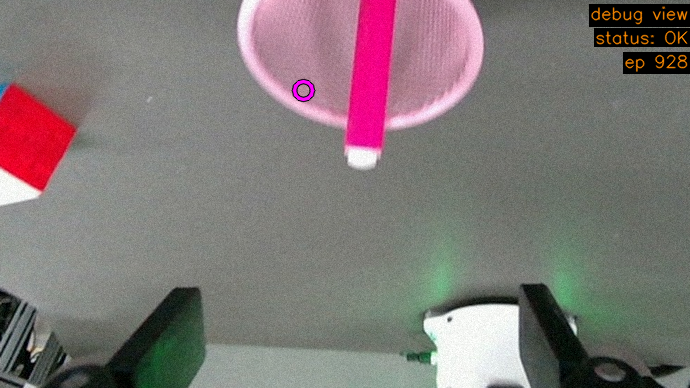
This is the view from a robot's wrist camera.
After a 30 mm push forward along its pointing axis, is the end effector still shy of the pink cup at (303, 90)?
yes

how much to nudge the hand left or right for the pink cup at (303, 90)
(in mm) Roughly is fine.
From here, 30 mm to the left.

